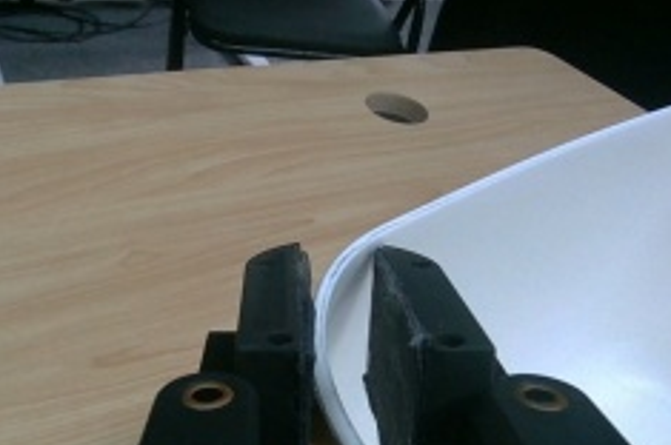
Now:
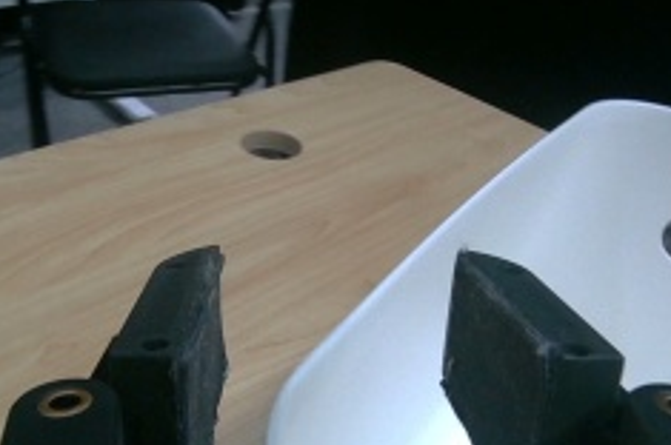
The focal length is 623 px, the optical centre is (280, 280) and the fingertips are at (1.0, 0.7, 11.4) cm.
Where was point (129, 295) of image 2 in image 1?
[221, 220]
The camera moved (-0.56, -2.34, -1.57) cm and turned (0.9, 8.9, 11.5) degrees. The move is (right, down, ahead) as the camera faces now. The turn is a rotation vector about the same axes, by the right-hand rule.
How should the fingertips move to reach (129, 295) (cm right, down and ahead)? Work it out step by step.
Match in image 1: (221, 220)
Lens distortion: small
Without the rotation = (221, 220) rotated by (-0.9, -8.9, -11.5) degrees = (112, 251)
Parallax in y = 251 - 295 = -44 px
Pixels from centre = 251 - 280 = -29 px
Depth = (focal length * move down - pixels from centre * move ahead) / parallax = (623 * (-2.34) - (-29) * (-1.57)) / (-44) = (-1457.82 - 45.53) / (-44) = -1503.35 / (-44) = 34.2 cm
Right of the camera = (x - centre x) * depth / focal length = (129 - 280) * 34.2 / 623 = -8.3 cm
Down from the camera = (y - centre y) * depth / focal length = (295 - 280) * 34.2 / 623 = 0.8 cm
From the fingertips = (right, down, depth) - fingertips = (-8.3, 0.8, 34.2) - (1.0, 0.7, 11.4) = (-9.3, 0.1, 22.8) cm
Between the fingers? no
